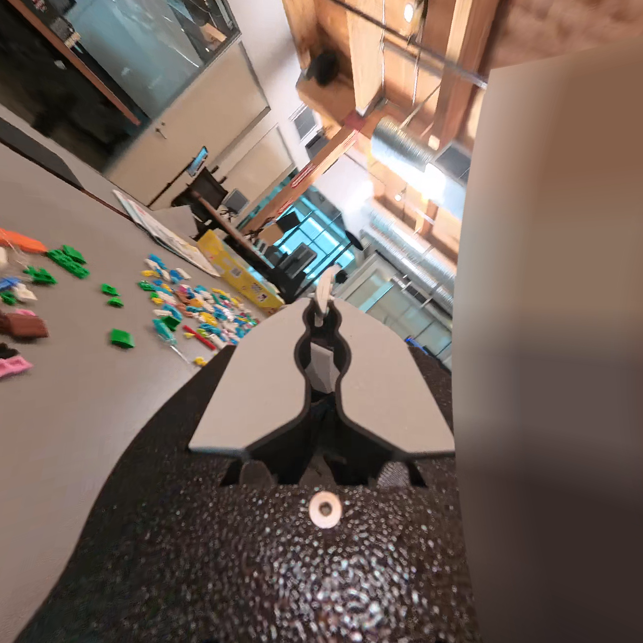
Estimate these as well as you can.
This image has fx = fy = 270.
### Please compare the spot at pixel (308, 61) and the spot at pixel (357, 67) and say which is nearer to the camera.
The spot at pixel (357, 67).

### Which has the lower depth value, the spot at pixel (347, 455) or the spot at pixel (41, 367)?
The spot at pixel (347, 455).

### Which sits further from the lens, the spot at pixel (156, 374) or the spot at pixel (142, 268)?
The spot at pixel (142, 268).

### From this vantage point, how far off is the spot at pixel (146, 48)? Round it.
287 cm.

### If you stretched a string from the spot at pixel (142, 268) straight to the spot at pixel (156, 374), how long would it be? Round it.
21 cm.

